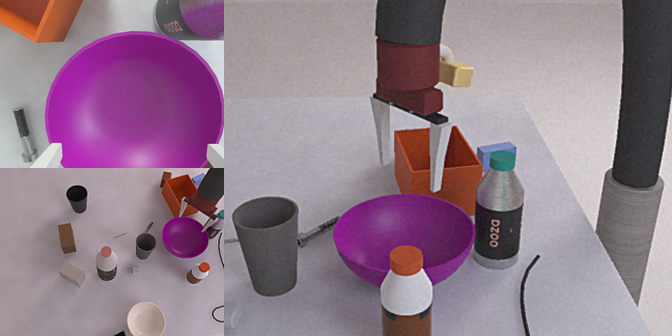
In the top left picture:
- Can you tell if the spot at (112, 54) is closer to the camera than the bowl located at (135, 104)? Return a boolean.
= true
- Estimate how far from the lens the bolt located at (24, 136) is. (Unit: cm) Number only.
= 23
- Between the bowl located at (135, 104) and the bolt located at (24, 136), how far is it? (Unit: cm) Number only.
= 14
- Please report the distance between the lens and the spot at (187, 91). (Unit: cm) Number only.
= 20
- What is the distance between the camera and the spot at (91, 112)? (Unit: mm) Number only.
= 226
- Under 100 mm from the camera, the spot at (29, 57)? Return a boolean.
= false
